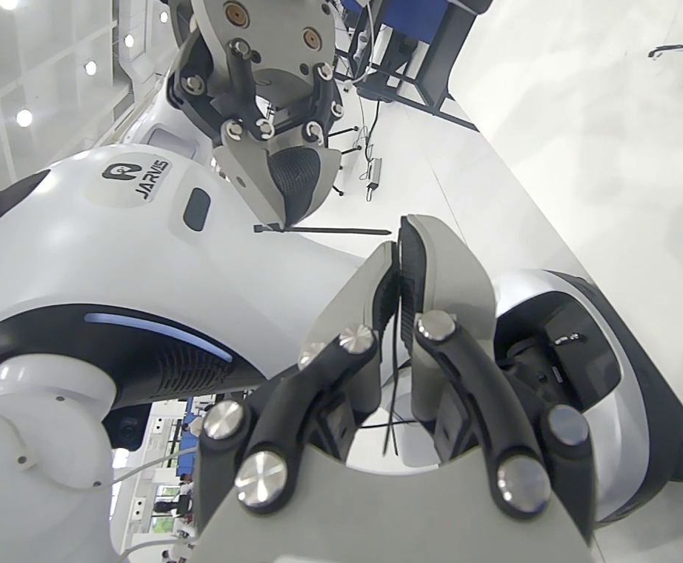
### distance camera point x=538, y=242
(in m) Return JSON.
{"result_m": 1.158}

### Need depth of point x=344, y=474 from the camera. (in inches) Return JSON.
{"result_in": 2.6}

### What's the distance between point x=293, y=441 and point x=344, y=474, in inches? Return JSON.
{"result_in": 0.4}

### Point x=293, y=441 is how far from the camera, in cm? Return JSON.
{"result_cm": 7.0}

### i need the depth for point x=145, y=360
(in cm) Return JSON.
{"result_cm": 36.8}

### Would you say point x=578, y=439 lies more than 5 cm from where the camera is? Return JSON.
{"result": true}

